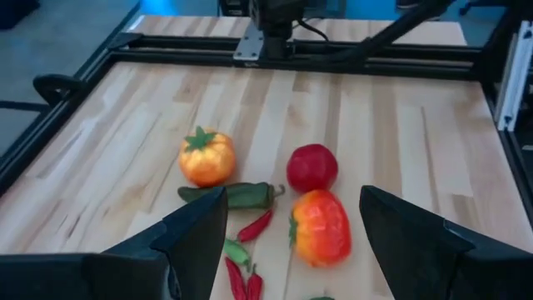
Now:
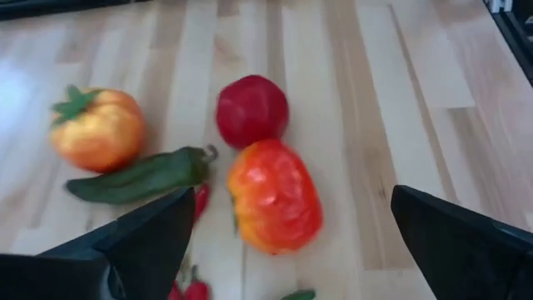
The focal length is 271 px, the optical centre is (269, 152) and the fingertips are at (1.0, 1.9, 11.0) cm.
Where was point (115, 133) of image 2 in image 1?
[221, 163]
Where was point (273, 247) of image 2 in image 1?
[317, 259]
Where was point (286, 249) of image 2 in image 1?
[324, 263]
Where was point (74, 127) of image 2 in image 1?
[198, 154]
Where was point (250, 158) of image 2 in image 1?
[311, 200]
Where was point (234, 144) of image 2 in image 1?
[297, 187]
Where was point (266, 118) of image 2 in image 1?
[322, 175]
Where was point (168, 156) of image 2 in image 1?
[251, 186]
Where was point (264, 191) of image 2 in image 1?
[319, 223]
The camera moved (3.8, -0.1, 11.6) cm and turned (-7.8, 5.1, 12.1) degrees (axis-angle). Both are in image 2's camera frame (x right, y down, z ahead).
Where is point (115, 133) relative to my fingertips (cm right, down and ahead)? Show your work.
Match in image 1: (221, 163)
Lens distortion: small
With the camera's turn undone = (221, 163) rotated by (7.8, -5.1, -12.1) degrees = (195, 139)
Parallax in x = 195 - 115 = 80 px
Pixels from centre = 195 - 269 = -74 px
Depth = (focal length × move right - pixels from centre × move ahead) / parallax = (271 × 3.8 - (-74) × 11.6) / 80 = (1029.8 - (-858.4)) / 80 = 1888.2 / 80 = 23.6 cm
Right of the camera = (x - centre x) × depth / focal length = (115 - 269) × 23.6 / 271 = -13.4 cm
Down from the camera = (y - centre y) × depth / focal length = (133 - 152) × 23.6 / 271 = -1.7 cm
Offset = (right, down, depth) - fingertips = (-13.4, -1.7, 23.6) - (1.0, 1.9, 11.0) = (-14.4, -3.6, 12.6) cm
Would the fingertips close on that exact spot? no
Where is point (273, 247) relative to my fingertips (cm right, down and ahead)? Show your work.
Match in image 1: (317, 259)
Lens distortion: small
With the camera's turn undone = (317, 259) rotated by (7.8, -5.1, -12.1) degrees = (308, 208)
Parallax in y = 208 - 247 = -39 px
Pixels from centre = 208 - 152 = 56 px
Depth = (focal length × move down - pixels from centre × move ahead) / parallax = (271 × (-0.1) - 56 × 11.6) / (-39) = (-27.1 - 649.6) / (-39) = -676.7 / (-39) = 17.4 cm
Right of the camera = (x - centre x) × depth / focal length = (273 - 269) × 17.4 / 271 = 0.3 cm
Down from the camera = (y - centre y) × depth / focal length = (247 - 152) × 17.4 / 271 = 6.1 cm
Offset = (right, down, depth) - fingertips = (0.3, 6.1, 17.4) - (1.0, 1.9, 11.0) = (-0.7, 4.2, 6.4) cm
Would the fingertips close on that exact spot? no
